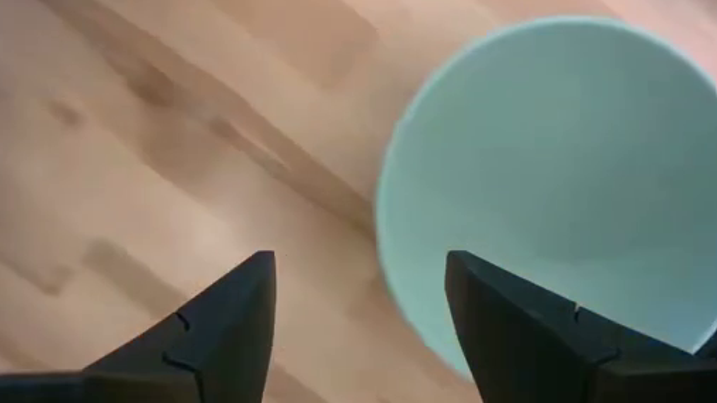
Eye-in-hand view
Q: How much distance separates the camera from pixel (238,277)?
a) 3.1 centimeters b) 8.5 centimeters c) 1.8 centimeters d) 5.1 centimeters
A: b
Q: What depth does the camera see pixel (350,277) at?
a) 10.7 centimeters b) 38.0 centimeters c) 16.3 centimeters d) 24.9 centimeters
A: d
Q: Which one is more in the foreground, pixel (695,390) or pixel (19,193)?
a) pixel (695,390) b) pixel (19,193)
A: a
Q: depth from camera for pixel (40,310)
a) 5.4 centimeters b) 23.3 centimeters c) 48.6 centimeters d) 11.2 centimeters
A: b
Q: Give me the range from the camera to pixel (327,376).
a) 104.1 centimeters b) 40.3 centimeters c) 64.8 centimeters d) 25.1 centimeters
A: d
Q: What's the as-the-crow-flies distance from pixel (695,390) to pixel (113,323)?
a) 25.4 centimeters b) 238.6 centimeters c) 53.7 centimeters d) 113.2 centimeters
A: a
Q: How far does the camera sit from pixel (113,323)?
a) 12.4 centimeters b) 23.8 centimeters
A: b
